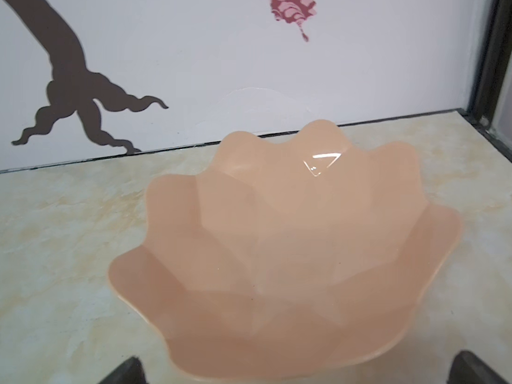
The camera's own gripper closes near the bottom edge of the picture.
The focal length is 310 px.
Along the approach direction, how far must the gripper still advance to reach the fruit bowl located at (288, 255) in centimeters? A rough figure will do.
Answer:
Approximately 18 cm.
